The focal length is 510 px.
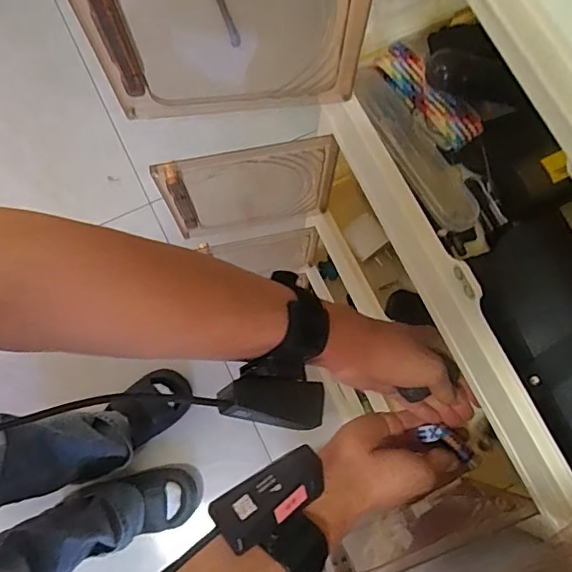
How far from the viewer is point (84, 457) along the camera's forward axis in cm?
88.8

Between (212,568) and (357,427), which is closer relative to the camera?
(212,568)

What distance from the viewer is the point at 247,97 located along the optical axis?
0.345m

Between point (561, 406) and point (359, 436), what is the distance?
0.155 m

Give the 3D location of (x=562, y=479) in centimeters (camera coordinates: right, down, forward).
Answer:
(16.3, 11.4, 30.1)

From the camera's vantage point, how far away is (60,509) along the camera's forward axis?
3.098ft

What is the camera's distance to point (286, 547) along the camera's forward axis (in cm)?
32.0

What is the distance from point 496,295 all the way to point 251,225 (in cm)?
29.1

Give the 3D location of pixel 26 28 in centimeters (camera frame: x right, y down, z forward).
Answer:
(-70.4, -70.1, 139.1)

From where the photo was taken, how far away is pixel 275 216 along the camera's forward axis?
0.538 m

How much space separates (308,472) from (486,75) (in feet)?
0.942

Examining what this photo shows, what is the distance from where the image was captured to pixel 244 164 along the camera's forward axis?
419 millimetres

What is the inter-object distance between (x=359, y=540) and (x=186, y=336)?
302 millimetres

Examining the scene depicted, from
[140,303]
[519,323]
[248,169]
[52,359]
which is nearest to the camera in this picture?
[140,303]

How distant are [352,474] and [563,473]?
5.53 inches

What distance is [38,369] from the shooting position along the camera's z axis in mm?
1140

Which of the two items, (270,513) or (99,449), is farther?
(99,449)

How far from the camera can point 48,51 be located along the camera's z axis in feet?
4.684

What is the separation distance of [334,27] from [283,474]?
26.8 cm

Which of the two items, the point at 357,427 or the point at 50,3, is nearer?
the point at 357,427

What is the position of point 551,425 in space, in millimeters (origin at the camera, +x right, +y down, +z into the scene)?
(160, 84, 309)

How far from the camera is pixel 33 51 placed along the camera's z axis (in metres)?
1.423

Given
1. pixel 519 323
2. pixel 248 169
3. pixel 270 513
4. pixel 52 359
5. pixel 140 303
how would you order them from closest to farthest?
pixel 140 303 → pixel 270 513 → pixel 519 323 → pixel 248 169 → pixel 52 359
